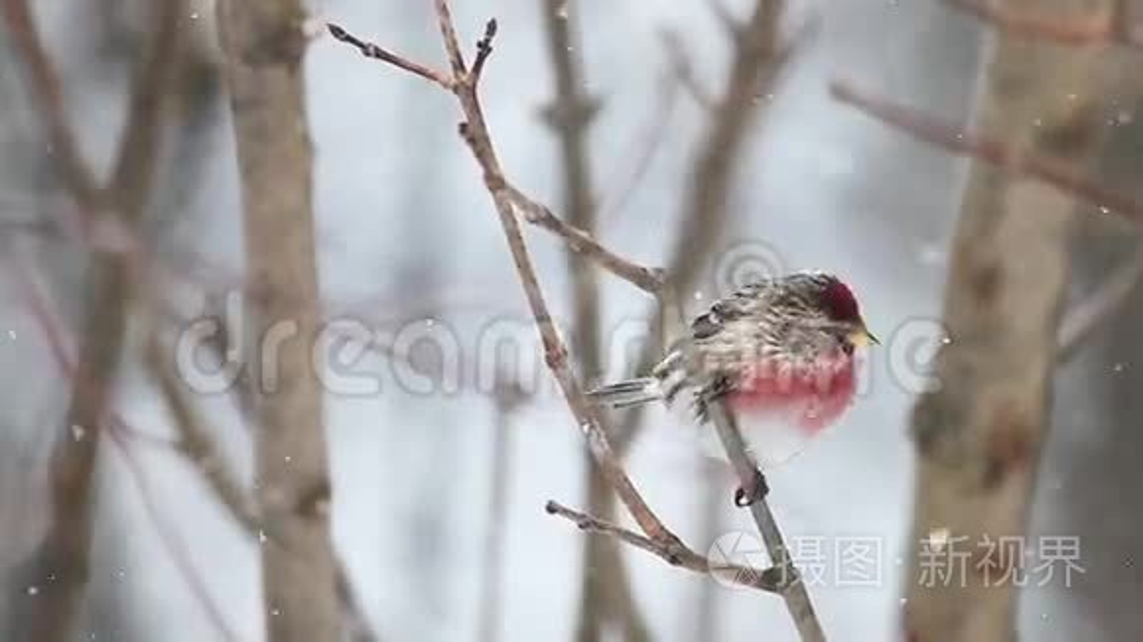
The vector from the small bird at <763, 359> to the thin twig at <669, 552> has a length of 7.8 inches.
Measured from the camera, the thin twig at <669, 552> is 34.7 inches away.
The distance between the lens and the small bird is 42.0 inches.
